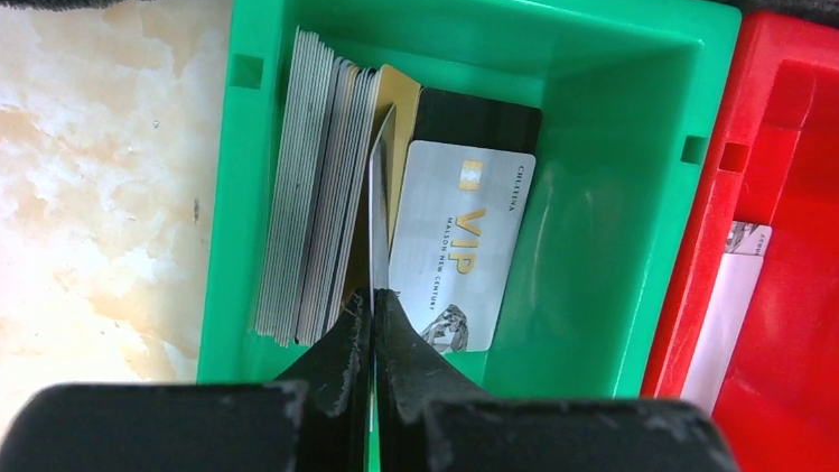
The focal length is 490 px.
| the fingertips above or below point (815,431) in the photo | Above. |
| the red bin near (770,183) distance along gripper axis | 7.4 cm. |
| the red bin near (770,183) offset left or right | Right 17.4 cm. |
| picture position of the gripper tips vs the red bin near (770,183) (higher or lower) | Lower. |
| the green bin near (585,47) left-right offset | Right 5.7 cm. |
